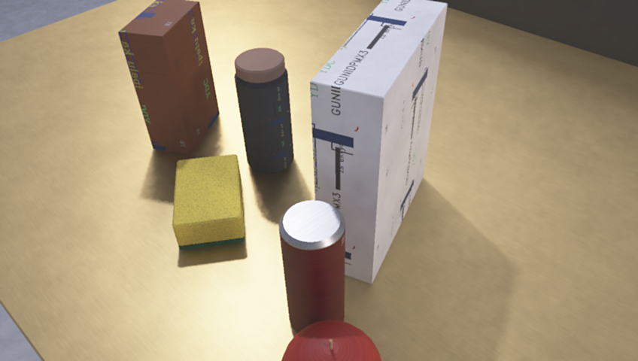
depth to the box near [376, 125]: 403 mm.
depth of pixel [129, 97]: 806 mm.
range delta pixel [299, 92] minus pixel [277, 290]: 273 mm.
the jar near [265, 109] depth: 593 mm.
